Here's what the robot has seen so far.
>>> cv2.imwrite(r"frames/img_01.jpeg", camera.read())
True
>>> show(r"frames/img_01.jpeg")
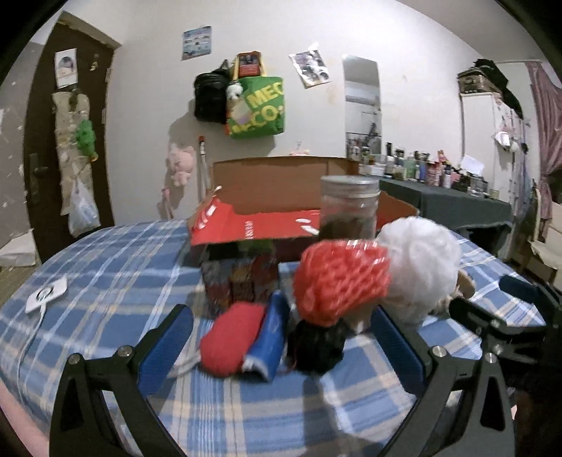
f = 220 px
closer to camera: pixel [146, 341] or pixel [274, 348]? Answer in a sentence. Out of pixel [146, 341] and pixel [274, 348], closest to the camera is pixel [146, 341].
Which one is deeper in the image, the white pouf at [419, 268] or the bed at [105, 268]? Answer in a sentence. Comparing how far the bed at [105, 268] and the white pouf at [419, 268] are from the camera, the farther is the bed.
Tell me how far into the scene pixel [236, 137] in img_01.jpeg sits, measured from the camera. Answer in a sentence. The range from the camera to pixel [236, 137] in img_01.jpeg is 112.4 cm.
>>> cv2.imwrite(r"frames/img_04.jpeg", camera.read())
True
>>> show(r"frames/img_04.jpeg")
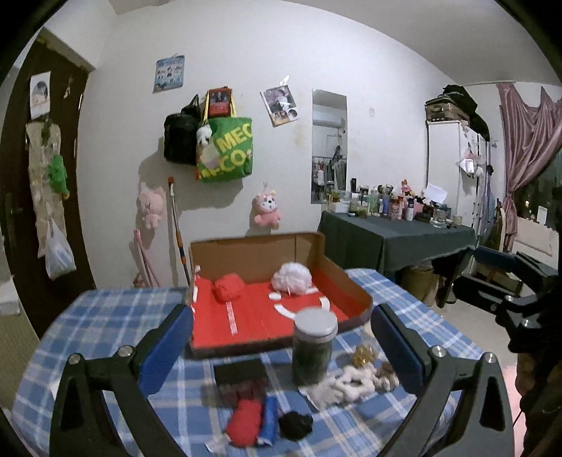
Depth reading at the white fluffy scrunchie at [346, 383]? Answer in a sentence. From the look of it, the white fluffy scrunchie at [346, 383] is 26.4 cm from the camera.
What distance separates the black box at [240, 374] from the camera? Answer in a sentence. From the viewpoint of this photo, the black box at [240, 374] is 24.0 cm away.
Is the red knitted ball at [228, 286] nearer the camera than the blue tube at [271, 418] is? no
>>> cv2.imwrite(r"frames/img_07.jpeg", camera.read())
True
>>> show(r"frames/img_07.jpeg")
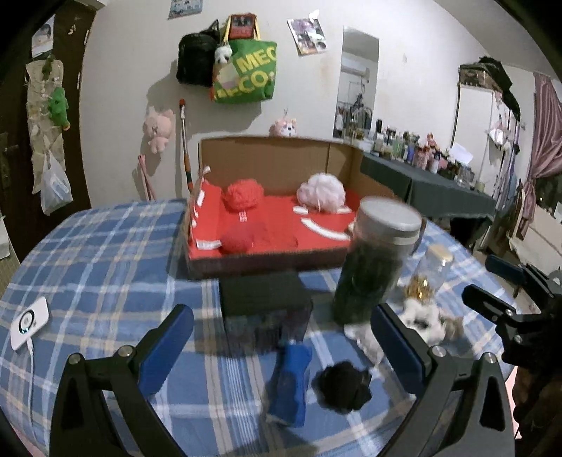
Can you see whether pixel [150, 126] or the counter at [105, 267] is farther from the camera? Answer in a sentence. Of pixel [150, 126] and the counter at [105, 267], the one with the larger depth is pixel [150, 126].
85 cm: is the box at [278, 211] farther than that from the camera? no
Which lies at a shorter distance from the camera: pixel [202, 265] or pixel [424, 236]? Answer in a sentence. Of pixel [202, 265] and pixel [424, 236], the camera is closer to pixel [202, 265].
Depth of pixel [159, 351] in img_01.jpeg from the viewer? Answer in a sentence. The image puts pixel [159, 351] in img_01.jpeg at a depth of 7.1 cm.
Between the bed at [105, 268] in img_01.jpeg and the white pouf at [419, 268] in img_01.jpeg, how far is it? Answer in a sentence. In the real scene, the white pouf at [419, 268] in img_01.jpeg and the bed at [105, 268] in img_01.jpeg are separated by 42.9 cm, point to point.
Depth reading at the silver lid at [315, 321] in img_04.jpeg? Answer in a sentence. From the lens, the silver lid at [315, 321] in img_04.jpeg is about 26.1 cm away.
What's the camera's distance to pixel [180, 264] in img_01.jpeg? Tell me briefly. The depth of pixel [180, 264] in img_01.jpeg is 29.4 cm.
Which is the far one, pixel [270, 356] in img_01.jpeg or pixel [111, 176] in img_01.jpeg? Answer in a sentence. For pixel [270, 356] in img_01.jpeg versus pixel [111, 176] in img_01.jpeg, the deeper object is pixel [111, 176] in img_01.jpeg.
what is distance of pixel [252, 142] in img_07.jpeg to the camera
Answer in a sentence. From the look of it, pixel [252, 142] in img_07.jpeg is 41.1 cm from the camera.
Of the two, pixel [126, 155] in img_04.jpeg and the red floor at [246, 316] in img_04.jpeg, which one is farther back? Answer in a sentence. Comparing the red floor at [246, 316] in img_04.jpeg and pixel [126, 155] in img_04.jpeg, the more distant object is pixel [126, 155] in img_04.jpeg.
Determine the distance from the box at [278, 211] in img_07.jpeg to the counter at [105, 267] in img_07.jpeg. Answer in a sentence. The box at [278, 211] in img_07.jpeg and the counter at [105, 267] in img_07.jpeg sit about 32.7 cm from each other.
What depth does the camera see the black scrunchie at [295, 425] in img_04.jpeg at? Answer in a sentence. The black scrunchie at [295, 425] in img_04.jpeg appears at a camera distance of 19.6 cm.
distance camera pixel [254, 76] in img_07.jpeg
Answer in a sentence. The camera is separated from pixel [254, 76] in img_07.jpeg by 82.7 cm.
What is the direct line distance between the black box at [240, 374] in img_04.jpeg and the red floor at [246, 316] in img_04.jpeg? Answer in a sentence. The 3D distance between the black box at [240, 374] in img_04.jpeg and the red floor at [246, 316] in img_04.jpeg comes to 21.3 cm.
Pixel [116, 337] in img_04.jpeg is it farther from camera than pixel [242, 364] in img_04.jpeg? yes
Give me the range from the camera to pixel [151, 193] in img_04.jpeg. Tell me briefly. The scene depth at pixel [151, 193] in img_04.jpeg is 116.5 cm.
